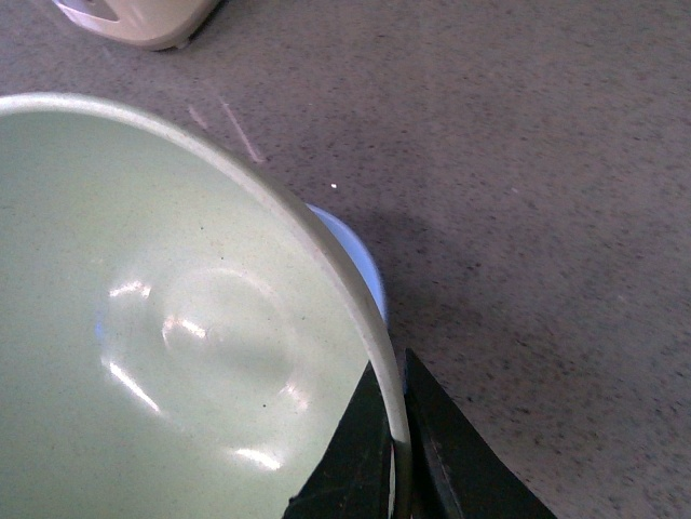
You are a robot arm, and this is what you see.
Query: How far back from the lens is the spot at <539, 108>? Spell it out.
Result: twenty-nine centimetres
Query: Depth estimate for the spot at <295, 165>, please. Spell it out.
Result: thirty-two centimetres
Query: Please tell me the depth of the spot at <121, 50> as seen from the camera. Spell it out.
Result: forty centimetres
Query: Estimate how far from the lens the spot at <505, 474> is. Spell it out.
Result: six centimetres
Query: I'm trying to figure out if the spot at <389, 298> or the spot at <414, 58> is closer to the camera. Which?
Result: the spot at <389, 298>
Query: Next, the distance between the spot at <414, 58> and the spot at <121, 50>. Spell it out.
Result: twenty-seven centimetres
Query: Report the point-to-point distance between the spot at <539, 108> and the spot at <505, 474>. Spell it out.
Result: twenty-eight centimetres
